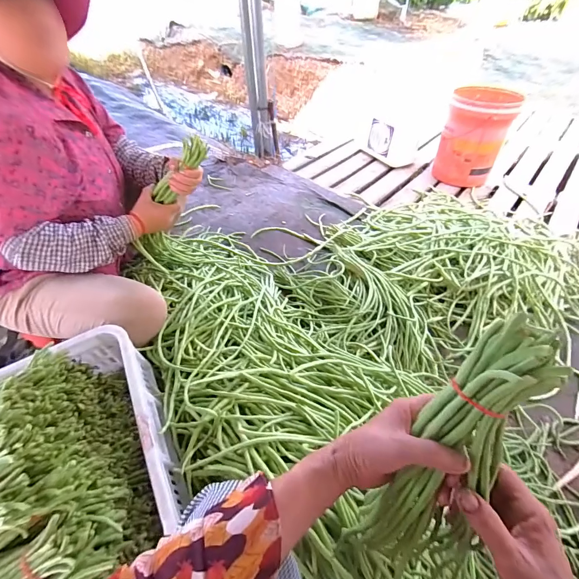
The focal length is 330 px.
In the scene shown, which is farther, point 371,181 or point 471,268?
point 371,181

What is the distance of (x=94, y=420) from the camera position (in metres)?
0.55

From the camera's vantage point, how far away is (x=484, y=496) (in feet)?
0.91

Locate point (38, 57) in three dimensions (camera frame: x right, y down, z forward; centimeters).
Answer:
(-50.1, -46.4, 65.3)

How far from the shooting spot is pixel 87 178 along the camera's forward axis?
0.72m

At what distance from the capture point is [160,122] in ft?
6.67

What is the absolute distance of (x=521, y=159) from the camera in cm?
170.6

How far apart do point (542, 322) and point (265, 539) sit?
1.01 m

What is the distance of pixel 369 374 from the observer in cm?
75.7

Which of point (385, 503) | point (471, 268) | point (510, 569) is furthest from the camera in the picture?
point (471, 268)

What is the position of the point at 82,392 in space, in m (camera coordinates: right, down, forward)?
(-0.354, 0.175, 0.558)

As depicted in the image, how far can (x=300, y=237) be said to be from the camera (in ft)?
4.02

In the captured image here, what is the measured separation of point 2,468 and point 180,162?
0.61m

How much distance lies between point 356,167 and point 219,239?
2.815ft

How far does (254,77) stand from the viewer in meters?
1.49

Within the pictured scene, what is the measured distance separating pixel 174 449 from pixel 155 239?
52.3cm

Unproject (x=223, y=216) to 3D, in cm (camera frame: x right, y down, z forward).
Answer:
(-27.7, -30.6, 136.3)

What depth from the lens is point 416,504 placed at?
29.3 cm

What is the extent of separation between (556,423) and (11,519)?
1.00 metres

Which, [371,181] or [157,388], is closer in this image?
[157,388]

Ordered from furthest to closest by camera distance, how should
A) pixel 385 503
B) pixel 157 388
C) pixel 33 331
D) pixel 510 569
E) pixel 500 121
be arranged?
1. pixel 500 121
2. pixel 33 331
3. pixel 157 388
4. pixel 385 503
5. pixel 510 569

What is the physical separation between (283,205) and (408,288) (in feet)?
2.10
